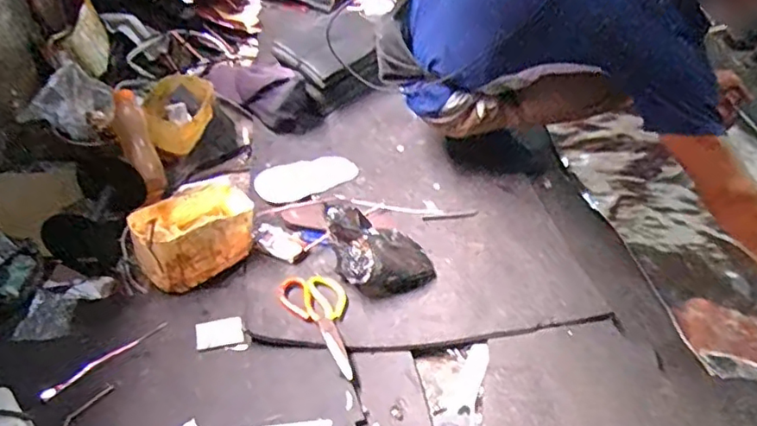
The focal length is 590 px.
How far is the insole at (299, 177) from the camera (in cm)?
126.2
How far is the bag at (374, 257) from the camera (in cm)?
105.9
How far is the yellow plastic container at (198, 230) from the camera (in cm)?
101.0
